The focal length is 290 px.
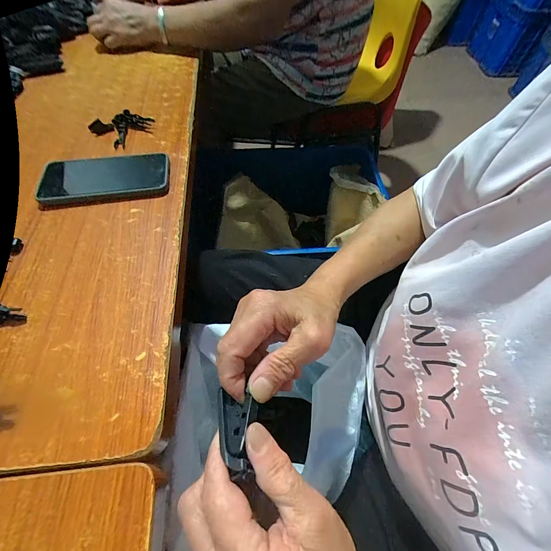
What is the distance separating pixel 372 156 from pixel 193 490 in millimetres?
1042

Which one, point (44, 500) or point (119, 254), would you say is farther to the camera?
point (119, 254)

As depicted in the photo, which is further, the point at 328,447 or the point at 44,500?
the point at 328,447

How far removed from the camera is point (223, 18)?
65.5 cm

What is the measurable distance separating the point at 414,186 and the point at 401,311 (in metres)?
0.170

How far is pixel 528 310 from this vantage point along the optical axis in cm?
17.2

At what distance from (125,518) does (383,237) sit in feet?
1.095

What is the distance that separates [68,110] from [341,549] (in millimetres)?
676

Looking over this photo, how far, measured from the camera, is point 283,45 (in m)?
0.726

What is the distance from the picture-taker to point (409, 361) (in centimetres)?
24.4

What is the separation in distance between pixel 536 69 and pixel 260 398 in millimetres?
2689

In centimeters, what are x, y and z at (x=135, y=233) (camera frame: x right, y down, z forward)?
(-17.0, -5.1, 35.5)

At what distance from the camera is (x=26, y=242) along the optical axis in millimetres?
349

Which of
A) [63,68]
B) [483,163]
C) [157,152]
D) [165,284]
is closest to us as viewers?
[483,163]

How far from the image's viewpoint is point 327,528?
16.5 centimetres

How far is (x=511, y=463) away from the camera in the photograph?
173 millimetres

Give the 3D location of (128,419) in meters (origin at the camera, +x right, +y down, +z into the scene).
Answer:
(-0.123, 0.120, 0.245)

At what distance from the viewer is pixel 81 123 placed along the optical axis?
47.9 centimetres

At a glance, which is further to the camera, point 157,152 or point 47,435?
point 157,152

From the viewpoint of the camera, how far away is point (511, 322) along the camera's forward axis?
181 millimetres

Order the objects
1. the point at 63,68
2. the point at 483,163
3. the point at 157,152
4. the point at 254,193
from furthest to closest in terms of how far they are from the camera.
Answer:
the point at 254,193 → the point at 63,68 → the point at 157,152 → the point at 483,163

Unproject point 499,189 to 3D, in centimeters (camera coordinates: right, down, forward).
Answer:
(14.7, -5.6, 19.2)

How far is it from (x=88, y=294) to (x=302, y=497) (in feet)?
0.912
